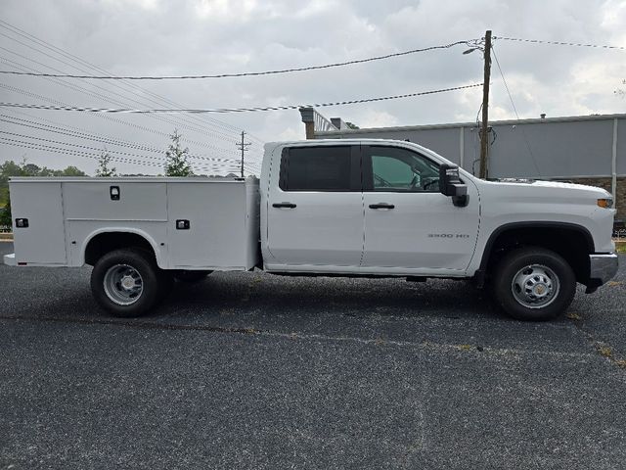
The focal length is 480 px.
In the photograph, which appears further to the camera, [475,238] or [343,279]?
[343,279]

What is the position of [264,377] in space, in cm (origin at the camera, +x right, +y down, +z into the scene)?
(-40, 116, 389)

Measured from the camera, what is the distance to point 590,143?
1895cm

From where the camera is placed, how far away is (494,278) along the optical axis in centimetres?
537

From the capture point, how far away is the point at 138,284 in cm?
571

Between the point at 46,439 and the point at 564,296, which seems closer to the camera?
the point at 46,439

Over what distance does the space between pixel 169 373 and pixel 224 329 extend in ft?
3.87

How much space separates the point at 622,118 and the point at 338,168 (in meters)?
18.0

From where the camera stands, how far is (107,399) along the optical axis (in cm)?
356

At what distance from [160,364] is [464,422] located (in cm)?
256

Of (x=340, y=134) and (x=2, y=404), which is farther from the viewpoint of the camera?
(x=340, y=134)

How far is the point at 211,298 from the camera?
260 inches

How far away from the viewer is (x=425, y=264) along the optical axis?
5.38 metres

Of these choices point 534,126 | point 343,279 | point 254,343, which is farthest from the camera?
point 534,126

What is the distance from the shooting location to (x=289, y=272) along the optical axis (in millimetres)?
5652

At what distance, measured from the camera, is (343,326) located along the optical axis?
5211mm

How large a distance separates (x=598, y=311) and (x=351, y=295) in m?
3.05

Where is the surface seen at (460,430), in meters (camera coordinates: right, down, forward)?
(0.95, 1.26, 3.08)

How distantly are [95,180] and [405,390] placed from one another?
4057 millimetres

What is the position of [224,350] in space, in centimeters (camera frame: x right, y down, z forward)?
(-84, 109, 452)

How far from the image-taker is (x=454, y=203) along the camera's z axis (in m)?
5.18

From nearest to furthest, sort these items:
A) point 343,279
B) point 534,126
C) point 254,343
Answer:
1. point 254,343
2. point 343,279
3. point 534,126

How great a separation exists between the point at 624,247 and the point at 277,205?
10.8 m
